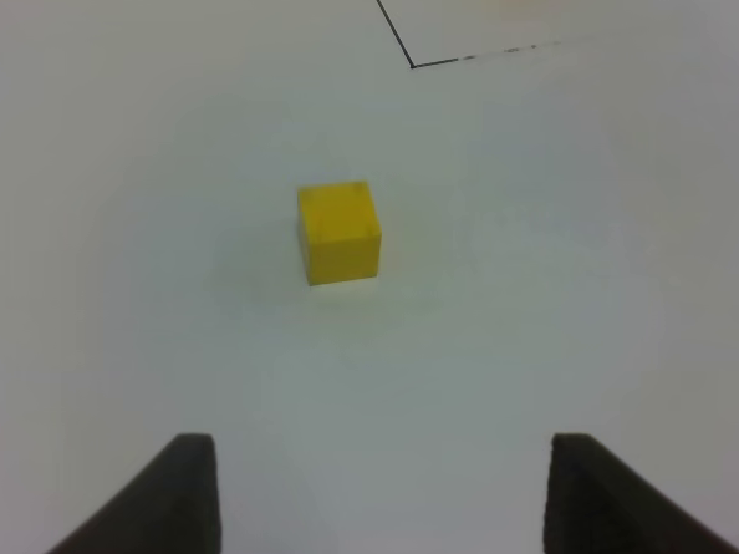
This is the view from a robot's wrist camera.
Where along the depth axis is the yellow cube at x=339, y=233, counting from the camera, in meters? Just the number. 0.396
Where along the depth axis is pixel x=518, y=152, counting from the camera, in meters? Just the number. 0.487
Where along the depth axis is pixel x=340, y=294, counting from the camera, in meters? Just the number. 0.424
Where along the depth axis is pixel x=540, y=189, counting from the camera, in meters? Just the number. 0.468
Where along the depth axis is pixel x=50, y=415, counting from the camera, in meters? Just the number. 0.382
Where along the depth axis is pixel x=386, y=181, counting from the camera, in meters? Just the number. 0.473
